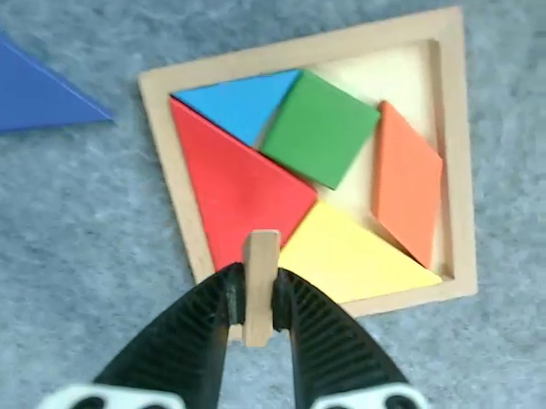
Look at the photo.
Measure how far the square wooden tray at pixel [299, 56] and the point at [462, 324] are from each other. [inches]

Roughly 6 inches.

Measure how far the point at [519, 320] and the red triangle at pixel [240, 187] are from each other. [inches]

Roughly 6 inches.

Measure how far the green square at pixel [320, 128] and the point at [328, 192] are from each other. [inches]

Roughly 1 inch.

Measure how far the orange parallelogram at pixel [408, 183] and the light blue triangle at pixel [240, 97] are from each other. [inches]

Roughly 3 inches.

